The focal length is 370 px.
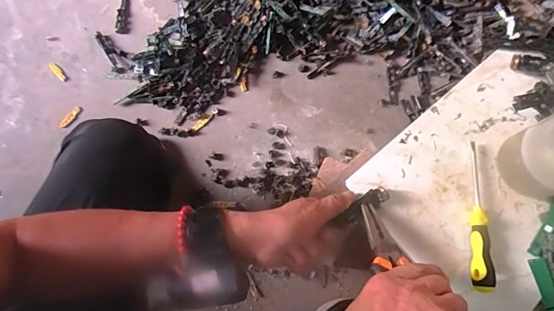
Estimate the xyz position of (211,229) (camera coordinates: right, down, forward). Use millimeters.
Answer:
(-62, 69, 348)

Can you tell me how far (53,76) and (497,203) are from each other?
956 mm

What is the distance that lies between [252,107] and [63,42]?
498mm

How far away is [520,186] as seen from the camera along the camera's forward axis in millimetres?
392

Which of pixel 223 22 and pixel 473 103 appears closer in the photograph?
pixel 473 103

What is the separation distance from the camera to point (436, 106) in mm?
432

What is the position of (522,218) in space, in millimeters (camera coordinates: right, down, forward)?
(263, 68, 400)

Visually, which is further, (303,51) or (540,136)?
(303,51)

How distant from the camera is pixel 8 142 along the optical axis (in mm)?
839

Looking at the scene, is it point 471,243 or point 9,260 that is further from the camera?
point 471,243

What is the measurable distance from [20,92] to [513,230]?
101.9 cm

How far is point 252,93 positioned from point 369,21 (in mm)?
338

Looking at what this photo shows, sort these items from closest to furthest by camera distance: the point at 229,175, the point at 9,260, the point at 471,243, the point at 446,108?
the point at 9,260 → the point at 471,243 → the point at 446,108 → the point at 229,175

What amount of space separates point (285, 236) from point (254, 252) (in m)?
0.033

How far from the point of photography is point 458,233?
1.302 feet

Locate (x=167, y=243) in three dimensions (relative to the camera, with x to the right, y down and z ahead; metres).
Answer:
(-0.101, 0.082, 0.344)

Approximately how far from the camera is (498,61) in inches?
17.43

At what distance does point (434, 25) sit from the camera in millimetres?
906

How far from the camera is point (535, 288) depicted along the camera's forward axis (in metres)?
0.385

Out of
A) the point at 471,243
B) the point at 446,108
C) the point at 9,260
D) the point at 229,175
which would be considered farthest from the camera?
the point at 229,175

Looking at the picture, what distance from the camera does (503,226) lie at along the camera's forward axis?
1.307 feet

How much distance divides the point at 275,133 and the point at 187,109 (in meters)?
0.216

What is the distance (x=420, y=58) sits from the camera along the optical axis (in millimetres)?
905
